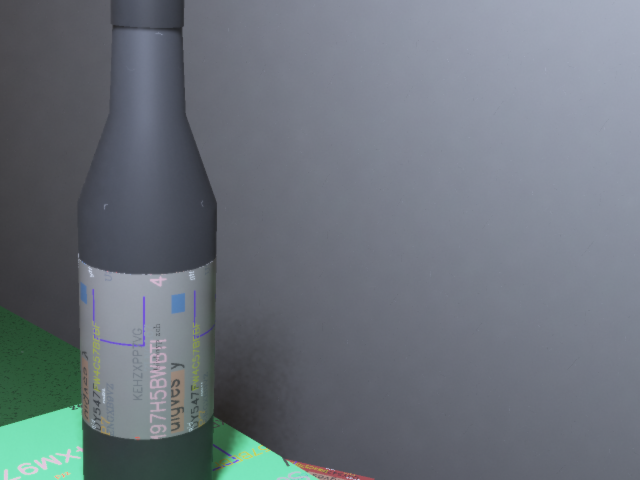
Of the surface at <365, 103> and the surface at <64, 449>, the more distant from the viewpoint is the surface at <365, 103>.
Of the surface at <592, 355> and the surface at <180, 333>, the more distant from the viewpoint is the surface at <592, 355>.
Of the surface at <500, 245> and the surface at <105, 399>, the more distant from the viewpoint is the surface at <500, 245>.
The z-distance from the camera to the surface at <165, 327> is 42.3 cm.
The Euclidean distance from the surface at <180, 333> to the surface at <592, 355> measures 25.9 cm.
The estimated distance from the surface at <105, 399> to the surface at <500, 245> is 27.1 cm.
